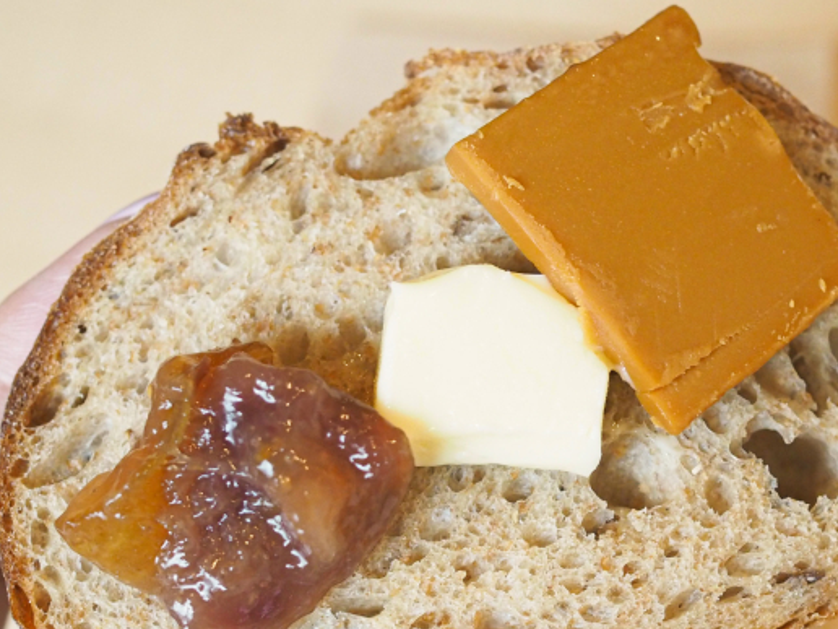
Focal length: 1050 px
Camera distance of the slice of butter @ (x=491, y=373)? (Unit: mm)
100

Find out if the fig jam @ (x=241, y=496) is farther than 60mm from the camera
yes

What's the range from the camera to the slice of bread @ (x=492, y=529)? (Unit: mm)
108

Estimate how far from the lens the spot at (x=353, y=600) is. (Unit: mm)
108

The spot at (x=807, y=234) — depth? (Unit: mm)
107

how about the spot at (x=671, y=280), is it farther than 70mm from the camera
yes

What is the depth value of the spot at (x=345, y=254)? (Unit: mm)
112

